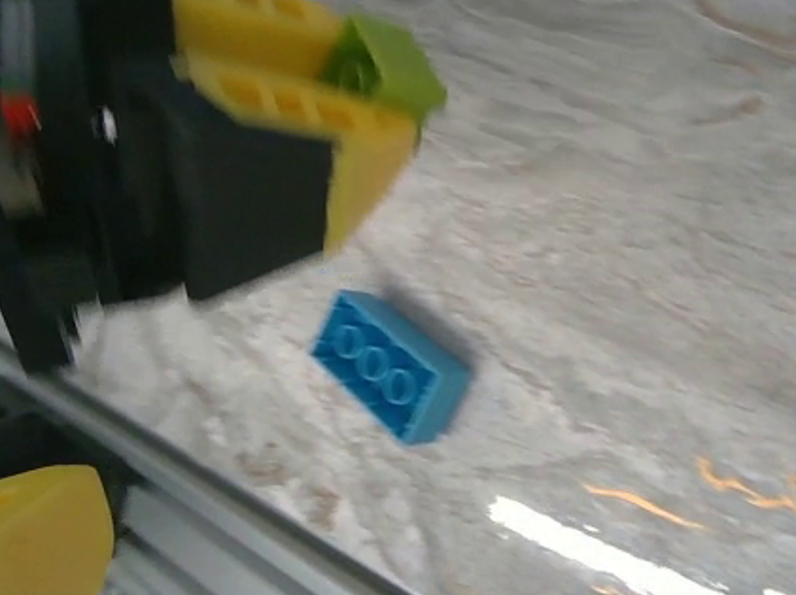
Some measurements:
Judging by the picture, is the blue lego @ x=392, y=365 right of the gripper or left of it? Left
Say the robot moves its gripper 12 centimetres forward in the direction it's pointing. Would the fingertips end up short of where they'd be level with the blue lego @ x=392, y=365? (yes/no) Yes
